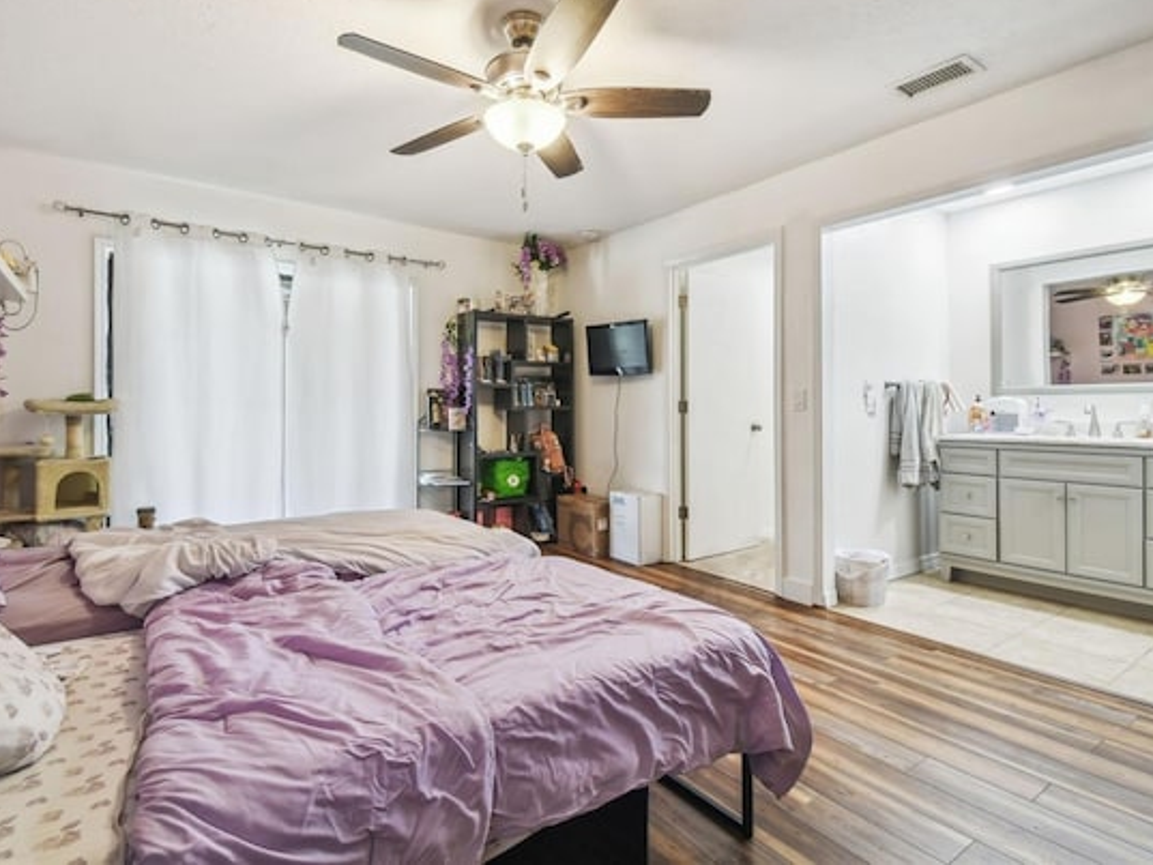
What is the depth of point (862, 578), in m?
3.387
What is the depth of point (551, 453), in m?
4.816
